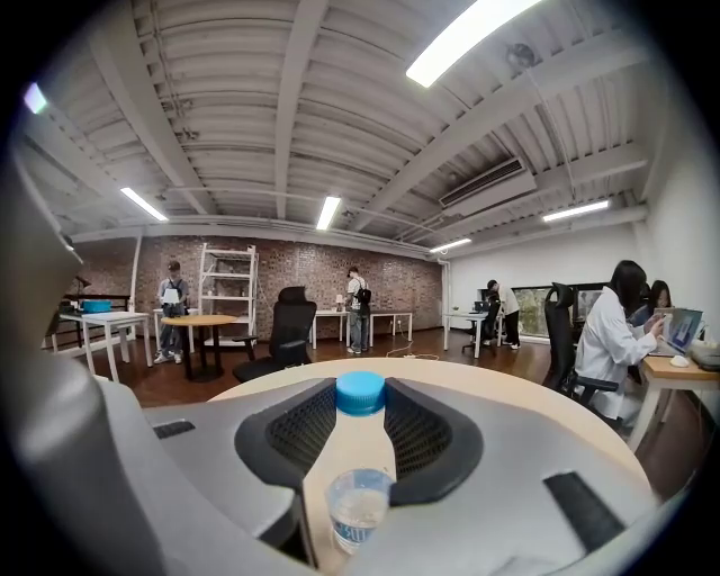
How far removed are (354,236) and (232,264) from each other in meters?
2.992

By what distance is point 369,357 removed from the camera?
119.29 inches

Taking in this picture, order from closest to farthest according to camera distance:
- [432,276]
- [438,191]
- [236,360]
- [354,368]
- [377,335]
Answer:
[354,368] → [236,360] → [438,191] → [377,335] → [432,276]

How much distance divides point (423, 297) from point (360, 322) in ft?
10.431

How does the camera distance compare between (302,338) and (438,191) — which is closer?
(302,338)

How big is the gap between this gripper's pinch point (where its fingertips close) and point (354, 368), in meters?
0.634

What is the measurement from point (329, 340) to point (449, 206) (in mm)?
3969

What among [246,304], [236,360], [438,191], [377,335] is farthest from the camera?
[377,335]

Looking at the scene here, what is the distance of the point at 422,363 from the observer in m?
0.720

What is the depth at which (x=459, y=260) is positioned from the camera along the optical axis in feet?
17.450

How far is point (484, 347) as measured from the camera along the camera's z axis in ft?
10.697

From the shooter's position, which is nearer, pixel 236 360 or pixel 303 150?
pixel 303 150

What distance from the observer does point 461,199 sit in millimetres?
2432

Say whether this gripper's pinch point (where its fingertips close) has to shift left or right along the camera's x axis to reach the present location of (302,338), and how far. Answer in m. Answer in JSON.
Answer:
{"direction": "left", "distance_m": 0.530}

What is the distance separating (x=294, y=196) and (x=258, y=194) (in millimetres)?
1076

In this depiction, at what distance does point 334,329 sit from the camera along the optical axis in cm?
427.8

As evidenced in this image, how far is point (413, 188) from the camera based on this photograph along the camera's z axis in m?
2.738

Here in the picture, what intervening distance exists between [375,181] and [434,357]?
3322 millimetres

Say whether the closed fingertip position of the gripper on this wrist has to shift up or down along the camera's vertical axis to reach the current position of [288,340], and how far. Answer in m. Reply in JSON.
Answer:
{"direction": "down", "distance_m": 0.404}

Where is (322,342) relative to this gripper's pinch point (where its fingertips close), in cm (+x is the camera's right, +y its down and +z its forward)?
(-95.0, 119.3, 382.2)

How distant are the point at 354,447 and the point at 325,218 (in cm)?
298.0

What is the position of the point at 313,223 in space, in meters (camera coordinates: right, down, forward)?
(-1.231, -1.702, 4.026)

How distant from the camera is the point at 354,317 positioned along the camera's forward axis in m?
3.220

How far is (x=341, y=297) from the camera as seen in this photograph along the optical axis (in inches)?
151.41

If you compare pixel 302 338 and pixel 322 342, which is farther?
pixel 322 342

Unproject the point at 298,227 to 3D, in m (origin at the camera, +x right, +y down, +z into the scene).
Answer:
(-1.433, -1.424, 3.576)

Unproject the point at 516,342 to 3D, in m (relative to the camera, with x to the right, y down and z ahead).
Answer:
(3.525, 1.181, 2.987)
